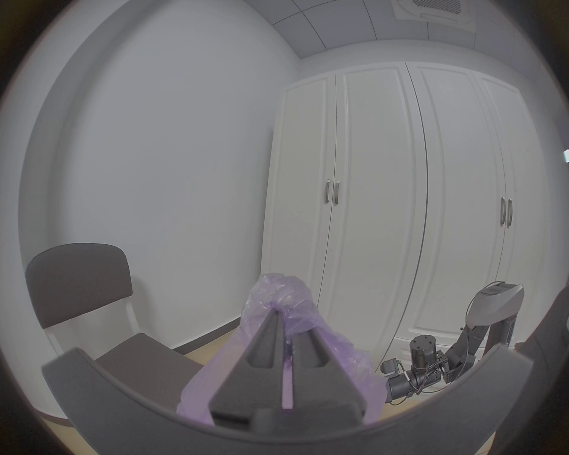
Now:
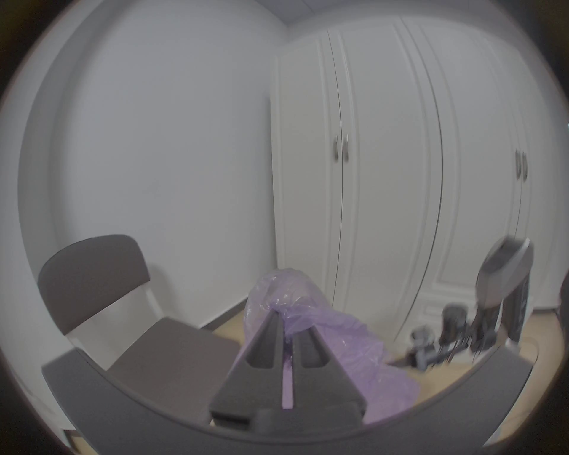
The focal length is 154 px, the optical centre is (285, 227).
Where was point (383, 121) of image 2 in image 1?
[373, 169]
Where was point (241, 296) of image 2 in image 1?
[218, 323]
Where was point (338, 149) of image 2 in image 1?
[330, 191]
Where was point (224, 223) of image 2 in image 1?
[211, 248]
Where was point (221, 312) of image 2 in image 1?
[197, 336]
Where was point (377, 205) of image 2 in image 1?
[361, 248]
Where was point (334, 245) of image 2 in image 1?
[316, 282]
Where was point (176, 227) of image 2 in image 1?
[164, 245]
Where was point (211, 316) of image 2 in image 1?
[187, 338]
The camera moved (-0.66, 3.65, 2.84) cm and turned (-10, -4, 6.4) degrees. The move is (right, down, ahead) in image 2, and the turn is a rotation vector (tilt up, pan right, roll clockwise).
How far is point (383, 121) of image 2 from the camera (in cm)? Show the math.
In image 1: (373, 169)
Lens distortion: too large to triangulate
Depth by eye ≈ 46.6 cm
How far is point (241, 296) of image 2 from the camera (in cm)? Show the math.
In image 1: (218, 323)
Lens distortion: too large to triangulate
Depth by eye ≈ 103.7 cm
